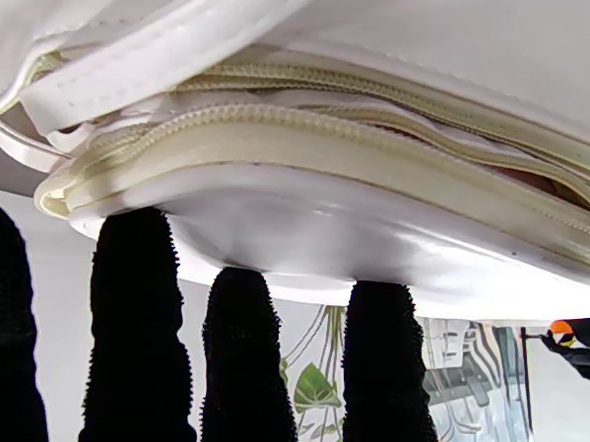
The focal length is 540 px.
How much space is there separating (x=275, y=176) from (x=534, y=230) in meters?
0.05

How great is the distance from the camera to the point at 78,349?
46.4 centimetres

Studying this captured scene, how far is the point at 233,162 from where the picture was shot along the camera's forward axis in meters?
0.10

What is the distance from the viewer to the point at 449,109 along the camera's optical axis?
12.2 centimetres

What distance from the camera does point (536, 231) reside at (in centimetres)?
11.5

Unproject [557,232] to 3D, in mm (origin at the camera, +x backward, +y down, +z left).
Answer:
(-118, 3, -52)

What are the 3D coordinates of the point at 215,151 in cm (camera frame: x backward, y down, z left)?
(-9.9, -1.3, 1.5)

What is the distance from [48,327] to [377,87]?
0.42m

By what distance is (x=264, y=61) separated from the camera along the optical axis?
108 millimetres

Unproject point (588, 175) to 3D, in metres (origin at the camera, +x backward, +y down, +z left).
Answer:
(-0.140, -0.010, -0.069)

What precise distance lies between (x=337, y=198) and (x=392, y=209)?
0.034 ft

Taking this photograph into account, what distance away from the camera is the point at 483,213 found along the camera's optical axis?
0.358 ft

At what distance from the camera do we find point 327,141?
3.92 inches

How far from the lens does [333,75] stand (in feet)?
0.37

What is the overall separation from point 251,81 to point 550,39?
7.9cm

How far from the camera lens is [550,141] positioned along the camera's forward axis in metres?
0.14

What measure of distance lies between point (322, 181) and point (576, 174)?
0.235 feet
